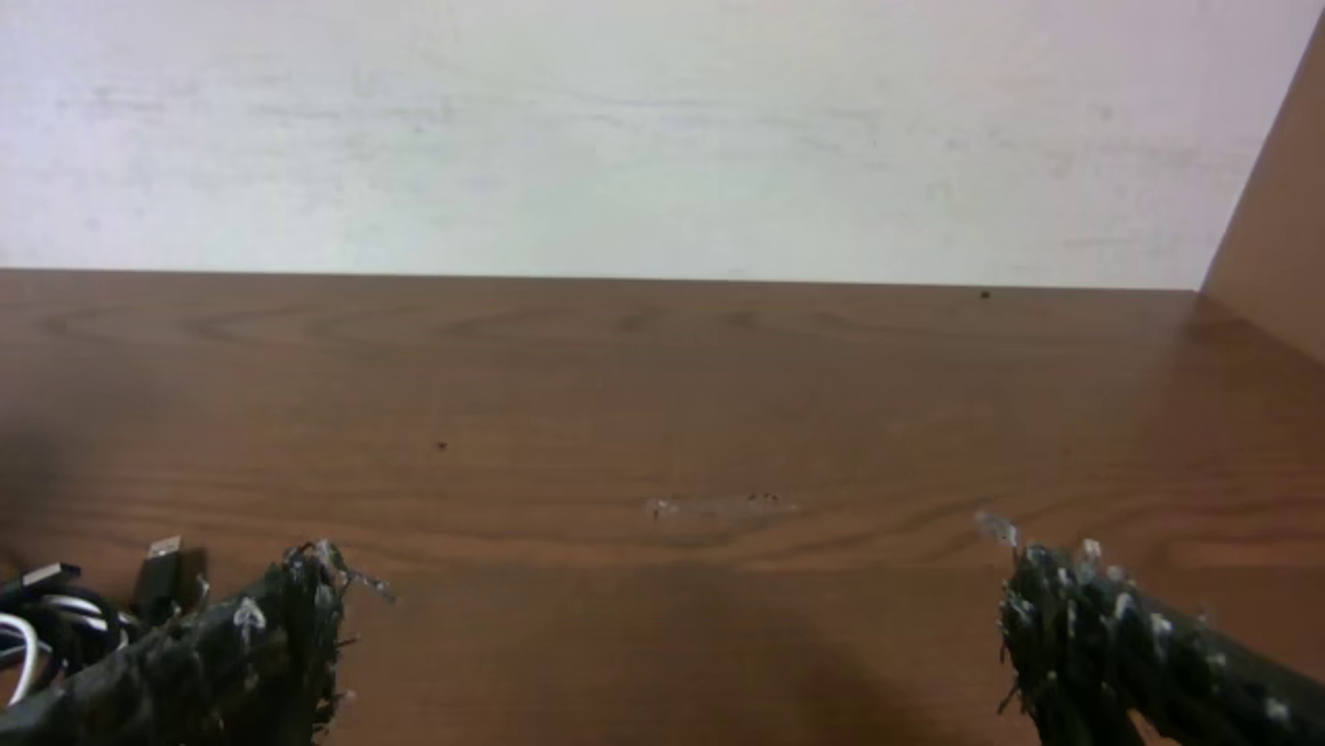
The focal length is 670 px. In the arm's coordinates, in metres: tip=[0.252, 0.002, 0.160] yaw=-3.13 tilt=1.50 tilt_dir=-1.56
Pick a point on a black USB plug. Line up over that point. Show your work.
Black USB plug: at (158, 572)
Where the gripper would land: below the image
Offset right in the image ≈ -0.214 m
Offset up in the image ≈ 0.144 m
Image right, in the arm's axes = (cos(yaw), sin(yaw)) = (cos(-3.13), sin(-3.13)) = (-1.000, -0.012)
Image up, in the arm's axes = (-sin(yaw), cos(yaw)) = (0.012, -1.000)
Move = offset right · image right + offset up · image up = -0.214 · (-1.000, -0.012) + 0.144 · (0.012, -1.000) = (0.216, -0.141) m
Goal = tip + move = (0.252, 0.002) + (0.216, -0.141) = (0.468, -0.139) m
Length of the move = √(0.216² + (-0.141)²) = 0.258 m
Already lined up (within 0.02 m)? 0.258 ≥ 0.02, so no
